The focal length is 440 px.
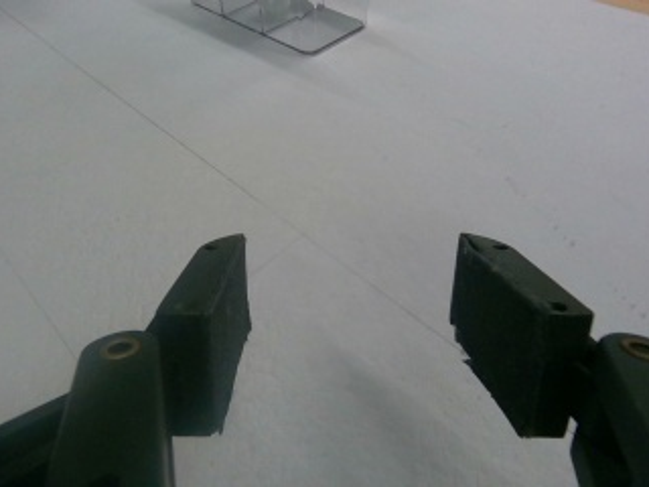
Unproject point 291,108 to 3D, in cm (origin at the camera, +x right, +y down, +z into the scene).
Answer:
(-1.8, -7.3, 23.8)

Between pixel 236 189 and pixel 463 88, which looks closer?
pixel 236 189

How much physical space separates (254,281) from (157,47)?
20.2 centimetres

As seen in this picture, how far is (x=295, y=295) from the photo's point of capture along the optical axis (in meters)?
0.163

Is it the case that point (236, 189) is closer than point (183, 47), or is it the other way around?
point (236, 189)

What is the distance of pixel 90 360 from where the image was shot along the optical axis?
0.207ft

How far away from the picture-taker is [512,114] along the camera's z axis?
9.27 inches

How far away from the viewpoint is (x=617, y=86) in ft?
0.835

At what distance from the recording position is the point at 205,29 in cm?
29.8

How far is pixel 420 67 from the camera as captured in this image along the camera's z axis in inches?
10.41

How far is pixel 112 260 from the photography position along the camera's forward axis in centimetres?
17.2

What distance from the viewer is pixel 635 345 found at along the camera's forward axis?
0.067 m

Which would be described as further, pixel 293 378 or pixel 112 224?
pixel 112 224

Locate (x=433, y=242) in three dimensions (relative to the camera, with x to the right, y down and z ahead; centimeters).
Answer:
(4.4, 0.0, 17.9)

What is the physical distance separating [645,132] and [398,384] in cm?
19.2

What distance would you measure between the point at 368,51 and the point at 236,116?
0.102 m

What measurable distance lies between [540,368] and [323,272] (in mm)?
103
